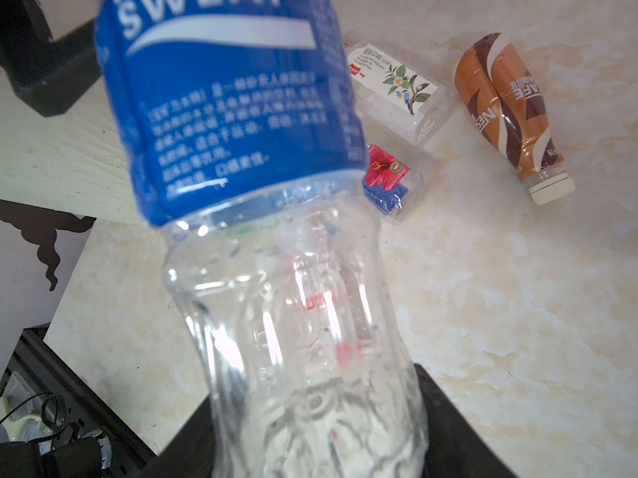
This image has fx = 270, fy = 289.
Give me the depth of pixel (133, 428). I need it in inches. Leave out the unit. 15.8
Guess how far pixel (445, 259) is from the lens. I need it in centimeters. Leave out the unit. 29.3
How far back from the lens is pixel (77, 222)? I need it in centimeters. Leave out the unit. 56.6
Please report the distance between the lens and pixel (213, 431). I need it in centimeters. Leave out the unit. 7.0
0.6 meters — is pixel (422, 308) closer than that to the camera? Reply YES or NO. YES
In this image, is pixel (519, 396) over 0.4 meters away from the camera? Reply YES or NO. NO
